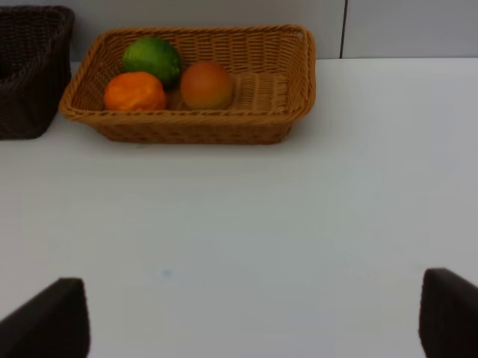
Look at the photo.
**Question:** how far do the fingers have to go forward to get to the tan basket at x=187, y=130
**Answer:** Estimated 41.4cm.

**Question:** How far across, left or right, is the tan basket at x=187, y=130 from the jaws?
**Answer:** I'd say 6.2cm to the left.

